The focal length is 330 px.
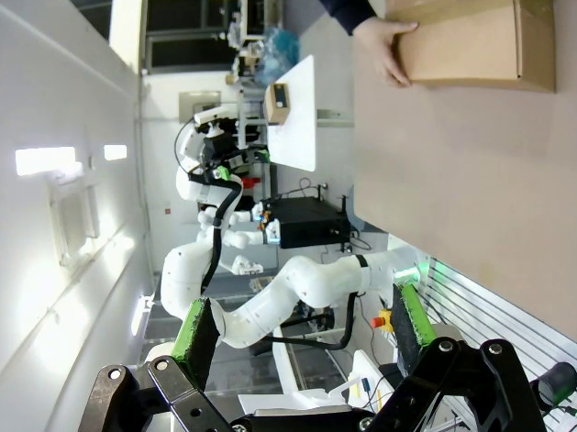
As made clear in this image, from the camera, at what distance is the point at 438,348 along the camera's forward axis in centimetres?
9.4

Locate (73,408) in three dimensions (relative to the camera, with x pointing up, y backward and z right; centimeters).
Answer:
(-149.2, -189.9, -167.7)

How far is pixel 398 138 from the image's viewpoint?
0.80m

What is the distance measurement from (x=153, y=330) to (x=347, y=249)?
3017 millimetres

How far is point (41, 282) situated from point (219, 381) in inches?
88.60

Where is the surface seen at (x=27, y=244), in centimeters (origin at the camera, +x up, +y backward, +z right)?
(-18.0, -173.4, -174.1)

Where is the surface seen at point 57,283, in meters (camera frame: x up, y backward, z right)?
(-0.512, -2.093, -1.774)

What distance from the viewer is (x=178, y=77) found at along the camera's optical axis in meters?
4.88

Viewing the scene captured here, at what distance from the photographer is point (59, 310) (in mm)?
2050

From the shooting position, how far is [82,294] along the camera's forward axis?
2509 mm

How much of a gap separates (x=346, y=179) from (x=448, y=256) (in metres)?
2.30

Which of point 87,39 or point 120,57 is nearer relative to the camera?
point 87,39

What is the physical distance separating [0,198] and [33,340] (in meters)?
0.94

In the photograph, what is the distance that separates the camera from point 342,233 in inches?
112.91

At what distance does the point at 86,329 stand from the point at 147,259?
249.8 centimetres

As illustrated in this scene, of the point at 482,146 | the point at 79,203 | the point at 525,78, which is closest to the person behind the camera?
the point at 525,78

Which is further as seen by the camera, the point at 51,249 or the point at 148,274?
the point at 148,274

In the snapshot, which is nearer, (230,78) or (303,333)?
(303,333)

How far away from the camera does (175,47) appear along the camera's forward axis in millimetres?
4727

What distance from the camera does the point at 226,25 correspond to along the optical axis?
4787 millimetres

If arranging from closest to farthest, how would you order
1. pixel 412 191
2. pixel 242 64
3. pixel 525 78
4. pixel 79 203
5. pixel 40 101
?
pixel 525 78 → pixel 412 191 → pixel 40 101 → pixel 79 203 → pixel 242 64

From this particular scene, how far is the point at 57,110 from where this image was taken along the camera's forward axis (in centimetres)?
222.1

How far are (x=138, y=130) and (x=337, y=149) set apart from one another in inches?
136.65
